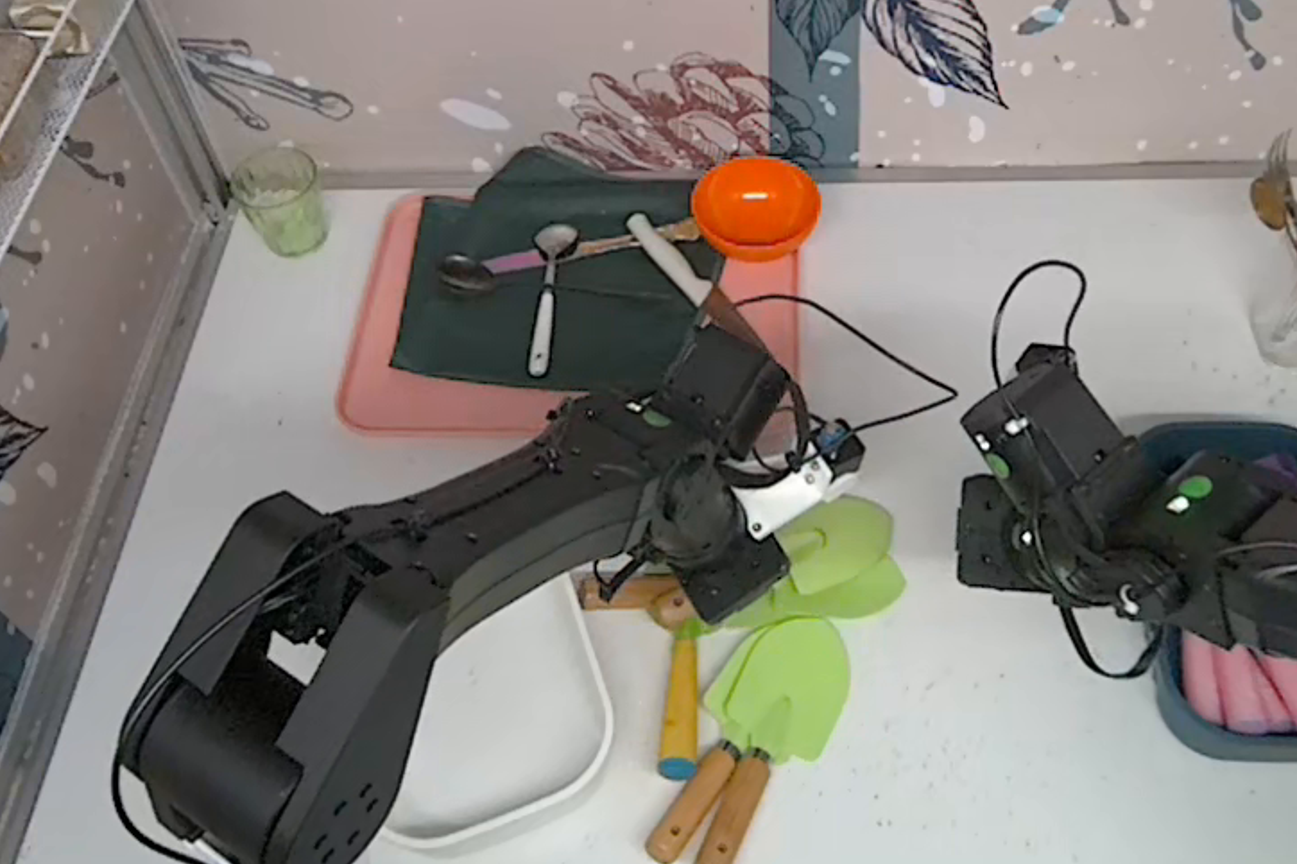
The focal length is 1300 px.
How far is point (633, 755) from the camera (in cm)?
88.2
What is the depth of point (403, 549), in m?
0.532
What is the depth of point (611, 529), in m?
0.636
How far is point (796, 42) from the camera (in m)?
1.189
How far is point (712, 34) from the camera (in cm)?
116.9
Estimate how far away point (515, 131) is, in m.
1.241
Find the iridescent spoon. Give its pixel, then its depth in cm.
(464, 271), 114.4 cm
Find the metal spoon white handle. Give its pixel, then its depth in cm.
(554, 242), 117.1 cm
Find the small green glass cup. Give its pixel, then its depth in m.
(283, 185), 1.179 m
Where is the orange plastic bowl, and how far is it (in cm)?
(749, 205), 117.1 cm
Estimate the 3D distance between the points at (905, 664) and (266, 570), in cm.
53.8
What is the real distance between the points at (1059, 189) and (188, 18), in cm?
81.1
